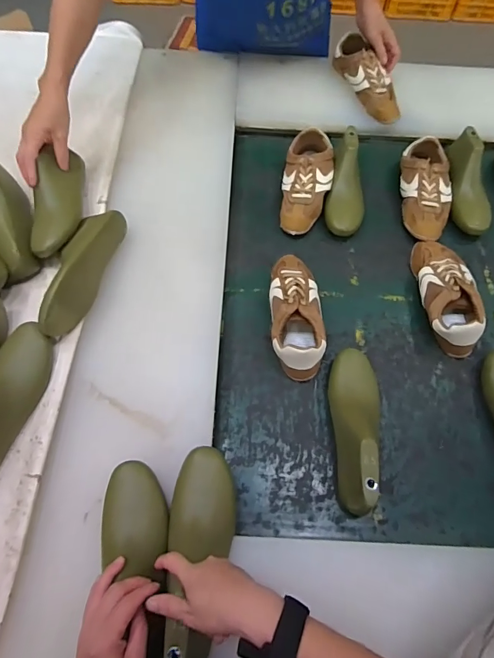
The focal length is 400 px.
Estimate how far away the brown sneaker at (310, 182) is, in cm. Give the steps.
Opposite edges: (316, 128), (295, 236)
Actual span across the view ~ 22.8 cm
Apparent span = sqrt((316 - 295)**2 + (236 - 128)**2) = 110 px
Depth = focal length * actual span / apparent span = 400 * 22.8 / 110 = 82.9 cm
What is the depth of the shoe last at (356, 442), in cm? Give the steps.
Opposite edges: (353, 348), (353, 515)
Actual span across the view ~ 25.7 cm
Apparent span = 515 - 348 = 167 px
Depth = focal length * actual span / apparent span = 400 * 25.7 / 167 = 61.6 cm
